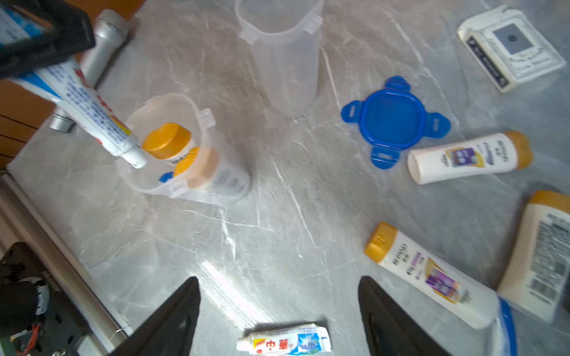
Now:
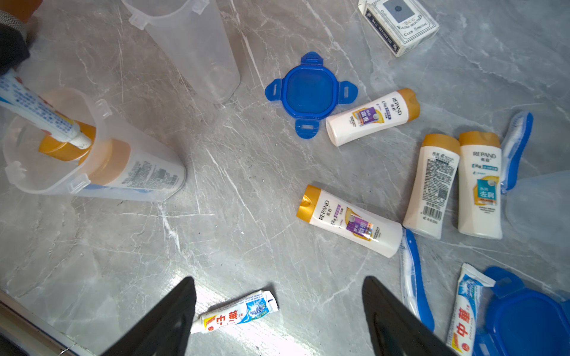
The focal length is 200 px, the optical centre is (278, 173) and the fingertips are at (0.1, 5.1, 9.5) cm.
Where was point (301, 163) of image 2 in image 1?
[373, 194]
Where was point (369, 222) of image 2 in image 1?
[456, 282]
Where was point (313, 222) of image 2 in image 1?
[383, 264]
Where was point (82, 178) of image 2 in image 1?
[181, 184]
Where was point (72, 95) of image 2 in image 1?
[180, 100]
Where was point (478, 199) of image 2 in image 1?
out of view
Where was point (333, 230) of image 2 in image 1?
[407, 278]
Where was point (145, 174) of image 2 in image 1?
[223, 182]
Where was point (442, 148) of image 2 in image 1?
[561, 211]
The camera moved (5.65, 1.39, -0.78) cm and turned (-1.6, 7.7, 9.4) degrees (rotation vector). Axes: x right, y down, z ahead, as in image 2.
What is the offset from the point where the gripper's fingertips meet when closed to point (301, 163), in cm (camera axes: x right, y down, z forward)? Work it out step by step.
Match in image 1: (373, 194)
Lens distortion: small
With the camera's turn undone = (373, 194) rotated by (1.6, -7.7, -9.4) degrees = (343, 175)
Disparity in x = 343 - 301 = 42 px
Pixels from centre = 343 - 278 = 65 px
Depth = (focal length * move right - pixels from centre * move ahead) / disparity = (200 * 5.65 - 65 * (-0.78)) / 42 = (1130 - (-50.7)) / 42 = 1180.7 / 42 = 28.1 cm
Right of the camera = (x - centre x) * depth / focal length = (301 - 278) * 28.1 / 200 = 3.2 cm
Down from the camera = (y - centre y) * depth / focal length = (163 - 173) * 28.1 / 200 = -1.4 cm
From the fingertips = (right, down, depth) - fingertips = (3.2, -1.4, 28.1) - (0.1, 5.1, 9.5) = (3.1, -6.5, 18.6) cm
Between the fingers? no
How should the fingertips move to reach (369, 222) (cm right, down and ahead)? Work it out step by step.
Match in image 1: (456, 282)
Lens distortion: small
With the camera's turn undone = (456, 282) rotated by (1.6, -7.7, -9.4) degrees = (424, 239)
Disparity in x = 424 - 369 = 55 px
Pixels from centre = 424 - 278 = 146 px
Depth = (focal length * move right - pixels from centre * move ahead) / disparity = (200 * 5.65 - 146 * (-0.78)) / 55 = (1130 - (-113.88)) / 55 = 1243.88 / 55 = 22.6 cm
Right of the camera ~ 10.2 cm
Down from the camera ~ 5.2 cm
From the fingertips = (right, down, depth) - fingertips = (10.2, 5.2, 22.6) - (0.1, 5.1, 9.5) = (10.1, 0.1, 13.1) cm
Between the fingers? no
